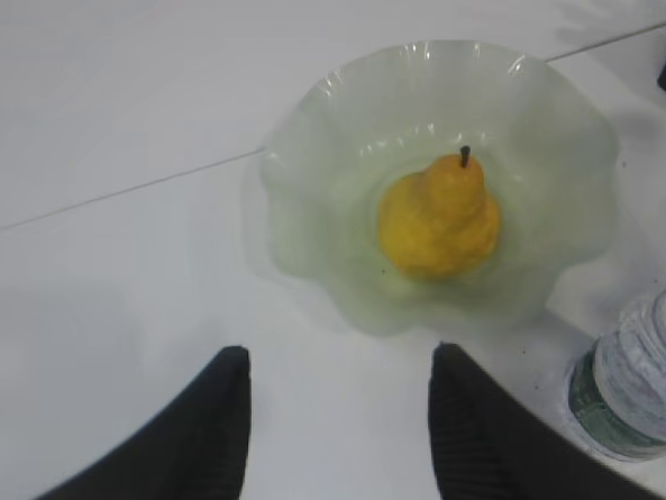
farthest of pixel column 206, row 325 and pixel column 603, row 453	pixel column 206, row 325
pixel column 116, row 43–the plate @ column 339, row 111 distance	28 centimetres
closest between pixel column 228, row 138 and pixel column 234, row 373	pixel column 234, row 373
